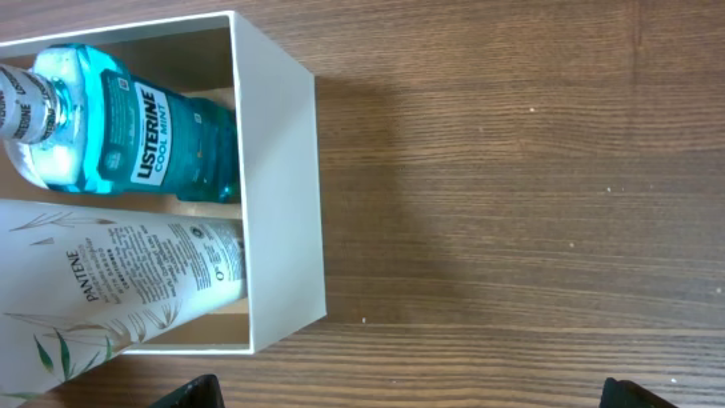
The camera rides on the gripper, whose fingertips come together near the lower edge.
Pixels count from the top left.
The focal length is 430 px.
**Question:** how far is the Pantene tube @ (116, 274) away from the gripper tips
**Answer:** Around 15.3 centimeters

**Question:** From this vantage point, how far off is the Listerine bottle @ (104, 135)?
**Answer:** Around 21.8 centimeters

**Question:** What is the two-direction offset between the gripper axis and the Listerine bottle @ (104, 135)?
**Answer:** 16.3 centimeters left, 2.9 centimeters up

